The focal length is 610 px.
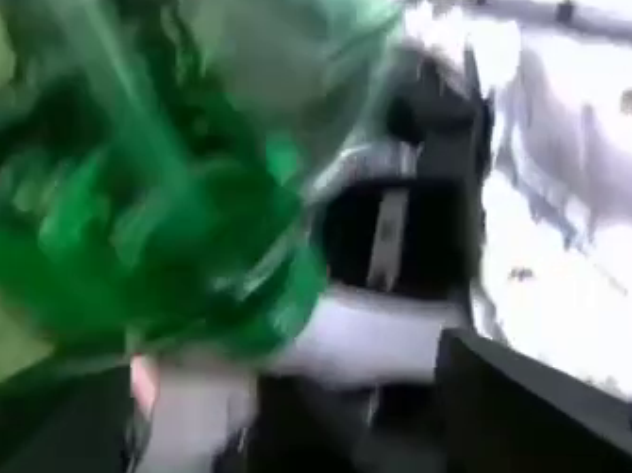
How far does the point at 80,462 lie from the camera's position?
0.252 ft

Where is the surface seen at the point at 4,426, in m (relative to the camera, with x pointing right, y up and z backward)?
(-0.035, -0.022, -0.064)

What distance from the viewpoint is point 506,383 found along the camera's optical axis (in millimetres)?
87

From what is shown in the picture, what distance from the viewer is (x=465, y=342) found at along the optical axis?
0.330ft

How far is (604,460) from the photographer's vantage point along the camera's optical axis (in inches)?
2.75

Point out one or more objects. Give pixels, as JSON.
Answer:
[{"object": "green bottle", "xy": [66, 161]}]

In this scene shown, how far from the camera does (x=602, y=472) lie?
0.07 m

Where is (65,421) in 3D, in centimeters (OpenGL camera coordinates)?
(-3.1, -2.3, -7.1)

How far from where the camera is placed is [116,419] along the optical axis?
0.305ft

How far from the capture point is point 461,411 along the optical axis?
3.96 inches

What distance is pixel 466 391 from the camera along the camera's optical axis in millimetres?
98
